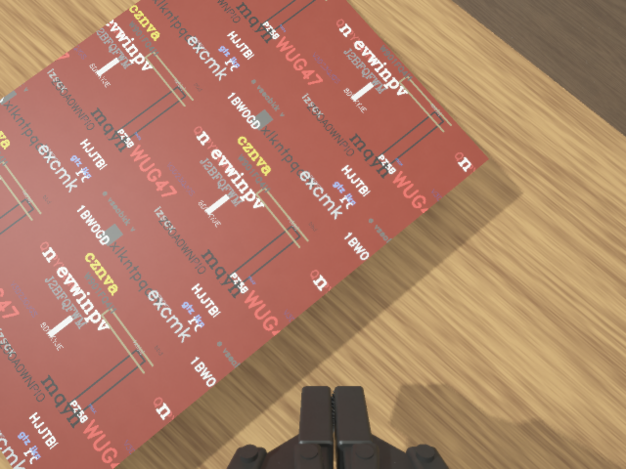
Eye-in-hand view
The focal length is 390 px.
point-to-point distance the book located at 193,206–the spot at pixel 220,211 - 1.1 centimeters
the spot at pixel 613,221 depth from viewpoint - 18.5 centimeters
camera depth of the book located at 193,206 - 15.0 centimeters
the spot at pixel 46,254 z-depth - 14.8 centimeters
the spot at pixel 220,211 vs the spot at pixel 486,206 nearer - The spot at pixel 220,211
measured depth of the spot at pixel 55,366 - 14.3 centimeters
